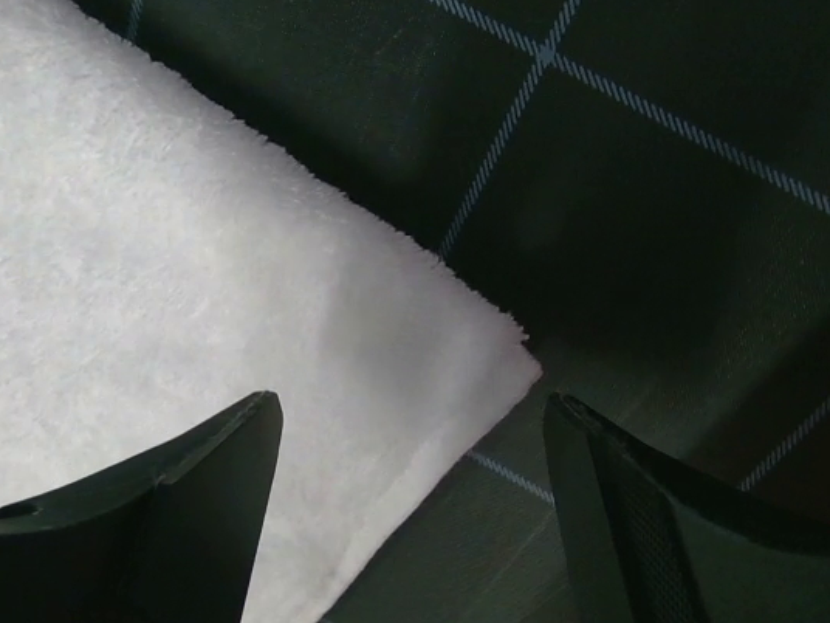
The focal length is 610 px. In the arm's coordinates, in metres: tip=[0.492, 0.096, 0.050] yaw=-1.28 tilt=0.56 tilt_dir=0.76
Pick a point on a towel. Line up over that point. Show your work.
Towel: at (137, 265)
Where the gripper would land: (427, 376)
Offset right in the image: about -0.091 m
Offset up in the image: about 0.022 m
Image right, in the arm's axes = (cos(yaw), sin(yaw)) = (cos(-1.28), sin(-1.28)) = (0.287, -0.958)
Image up, in the arm's axes = (-sin(yaw), cos(yaw)) = (0.958, 0.287)
Move = offset right * image right + offset up * image up = -0.091 * (0.287, -0.958) + 0.022 * (0.958, 0.287) = (-0.005, 0.093) m
New position = tip + move = (0.492, 0.096) + (-0.005, 0.093) = (0.487, 0.189) m
Length of the move = sqrt((-0.005)^2 + 0.093^2) = 0.093 m
Already lined up (within 0.02 m)? 0.093 >= 0.02, so no
